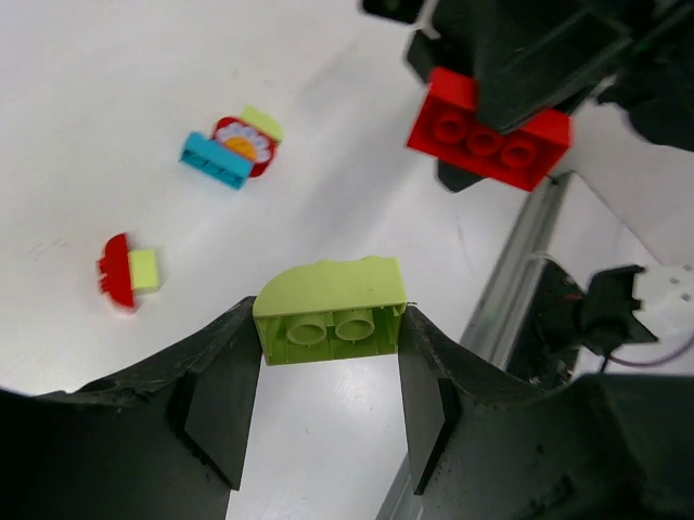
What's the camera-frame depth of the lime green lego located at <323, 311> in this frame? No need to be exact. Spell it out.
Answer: One hundred thirty-three millimetres
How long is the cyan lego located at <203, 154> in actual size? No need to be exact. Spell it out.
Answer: Sixty-three millimetres
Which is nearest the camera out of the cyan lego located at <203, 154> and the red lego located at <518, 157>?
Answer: The red lego
